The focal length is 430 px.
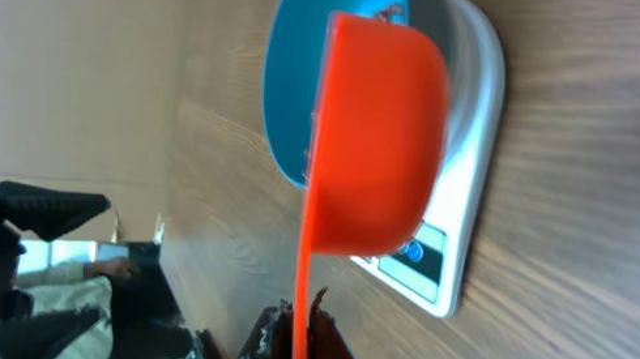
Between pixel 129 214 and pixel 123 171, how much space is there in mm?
112

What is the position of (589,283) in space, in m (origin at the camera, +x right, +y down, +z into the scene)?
(0.142, 0.055, 0.227)

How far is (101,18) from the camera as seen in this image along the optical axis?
0.867m

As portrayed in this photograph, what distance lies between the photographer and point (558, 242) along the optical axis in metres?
0.242

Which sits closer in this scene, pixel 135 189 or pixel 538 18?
pixel 538 18

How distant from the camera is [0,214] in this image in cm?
31.0

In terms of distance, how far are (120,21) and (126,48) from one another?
0.057m

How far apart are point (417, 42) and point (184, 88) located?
0.942 meters

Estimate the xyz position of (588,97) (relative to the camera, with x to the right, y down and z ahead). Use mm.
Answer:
(146, -45, 232)

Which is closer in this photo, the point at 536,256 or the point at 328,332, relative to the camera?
the point at 328,332

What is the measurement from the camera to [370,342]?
0.372m

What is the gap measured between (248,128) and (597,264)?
0.494 meters

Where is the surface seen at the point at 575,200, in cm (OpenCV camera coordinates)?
(14.0, 1.1, 23.5)

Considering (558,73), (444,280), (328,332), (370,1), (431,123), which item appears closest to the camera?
(328,332)

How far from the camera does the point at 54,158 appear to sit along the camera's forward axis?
35.89 inches

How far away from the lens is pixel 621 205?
21.6 centimetres

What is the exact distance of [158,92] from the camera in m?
0.980

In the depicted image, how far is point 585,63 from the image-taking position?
0.234 m

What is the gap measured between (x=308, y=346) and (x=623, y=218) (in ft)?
0.680

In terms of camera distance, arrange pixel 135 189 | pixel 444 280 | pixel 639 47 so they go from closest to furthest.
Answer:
pixel 639 47 → pixel 444 280 → pixel 135 189

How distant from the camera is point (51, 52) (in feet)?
2.761

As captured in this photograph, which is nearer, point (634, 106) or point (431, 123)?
point (431, 123)

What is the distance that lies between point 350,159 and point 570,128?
197 mm
